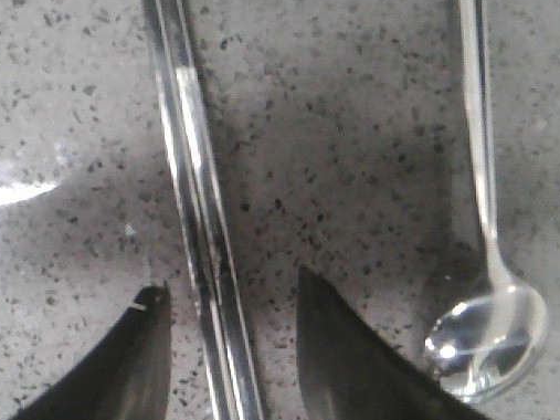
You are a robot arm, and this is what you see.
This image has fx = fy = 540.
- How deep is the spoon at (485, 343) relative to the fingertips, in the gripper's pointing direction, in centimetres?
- roughly 3.2 centimetres
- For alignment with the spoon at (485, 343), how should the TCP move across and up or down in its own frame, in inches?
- right: 2.8 inches, down: 1.1 inches
